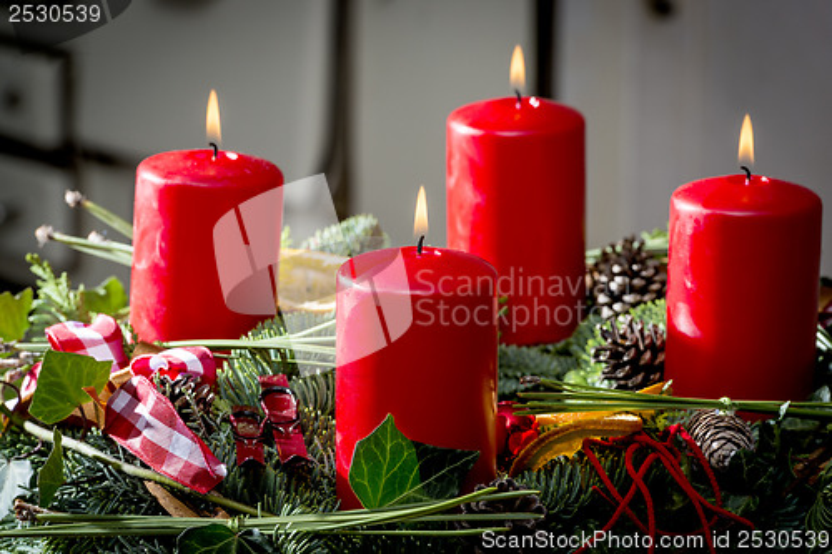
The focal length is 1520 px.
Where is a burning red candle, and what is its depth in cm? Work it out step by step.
Position in the image: (418, 353)
Endpoints: (358, 506), (415, 247)
Size in the image = sqrt((415 - 358)^2 + (506 - 247)^2) = 265 px
True size: about 9.9 cm
Depth = focal length * true size / size in the image = 1520 * 9.9 / 265 = 56.8 cm
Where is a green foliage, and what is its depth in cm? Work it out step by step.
Position in the image: (405, 468)
Endpoints: (350, 468), (470, 469)
Size in the image = sqrt((470 - 350)^2 + (469 - 468)^2) = 120 px
True size: about 4.3 cm
Depth = focal length * true size / size in the image = 1520 * 4.3 / 120 = 54.5 cm
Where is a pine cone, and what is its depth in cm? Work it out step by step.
Position in the image: (506, 508)
Endpoints: (461, 506), (544, 511)
Size in the image = sqrt((544 - 461)^2 + (511 - 506)^2) = 83 px
True size: about 3.0 cm
Depth = focal length * true size / size in the image = 1520 * 3.0 / 83 = 54.9 cm
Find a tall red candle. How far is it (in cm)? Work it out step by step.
Position in the image: (521, 208)
Endpoints: (501, 98), (546, 341)
Size in the image = sqrt((546 - 501)^2 + (341 - 98)^2) = 247 px
True size: about 12.3 cm
Depth = focal length * true size / size in the image = 1520 * 12.3 / 247 = 75.7 cm
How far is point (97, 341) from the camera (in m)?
0.656
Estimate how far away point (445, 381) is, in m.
0.564
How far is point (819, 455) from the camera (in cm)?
61.3
